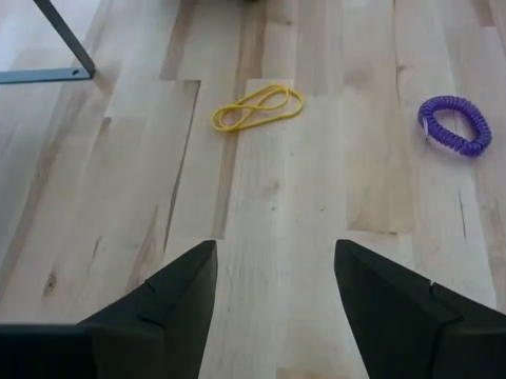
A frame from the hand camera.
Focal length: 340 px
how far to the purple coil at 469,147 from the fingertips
8.2 inches
